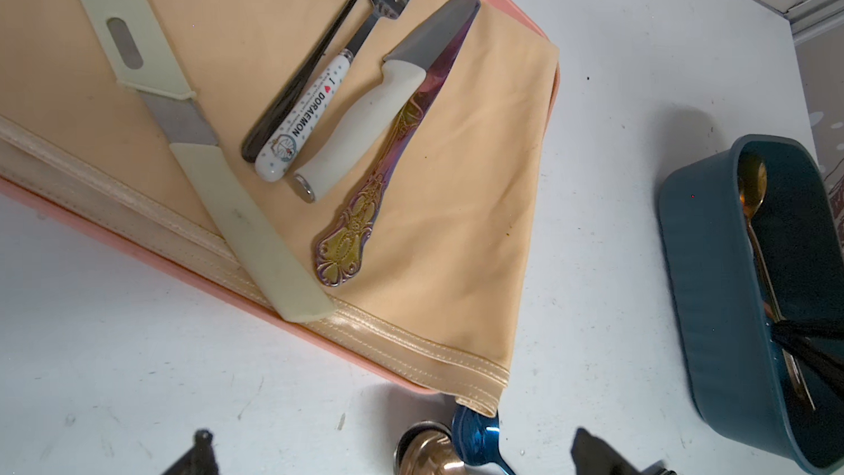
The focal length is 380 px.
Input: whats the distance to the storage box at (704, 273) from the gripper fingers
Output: roughly 32.0 cm
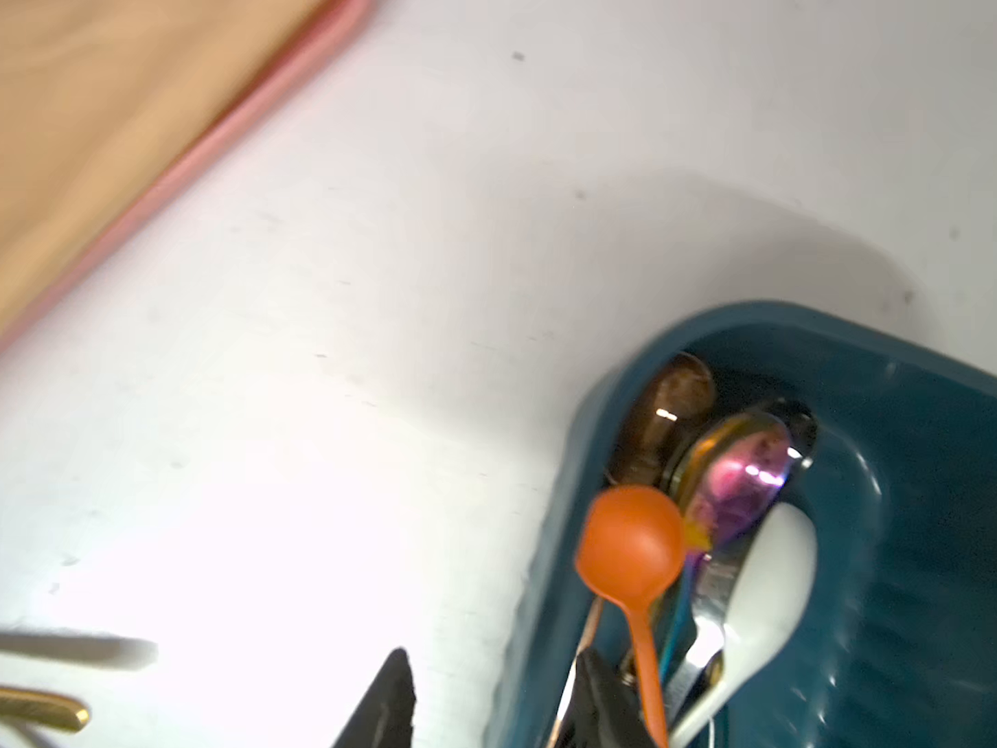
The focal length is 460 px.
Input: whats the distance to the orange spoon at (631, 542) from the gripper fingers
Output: roughly 7.6 cm
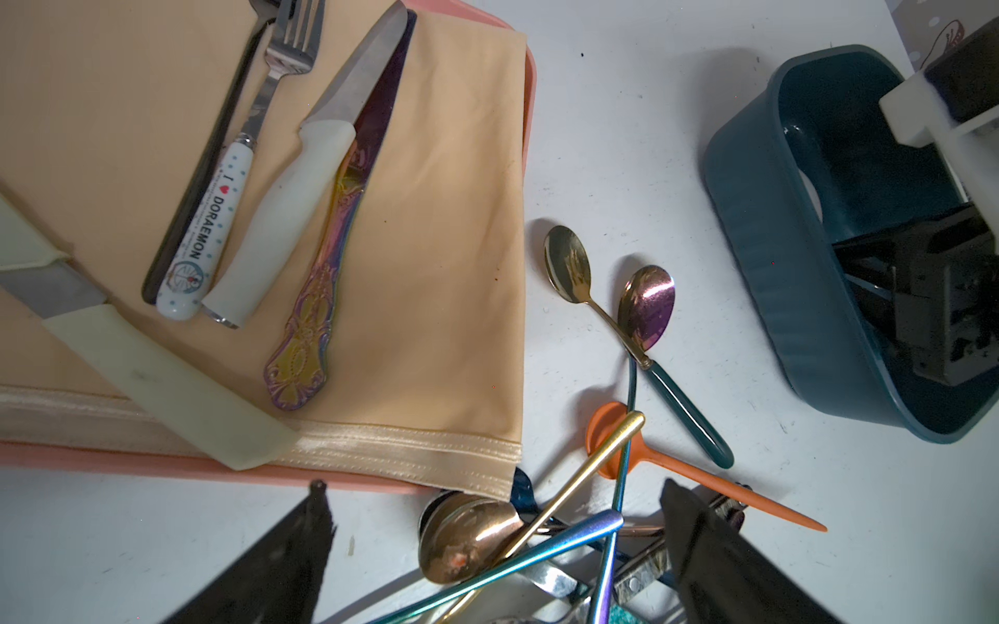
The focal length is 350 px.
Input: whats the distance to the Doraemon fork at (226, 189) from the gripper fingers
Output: roughly 17.7 cm
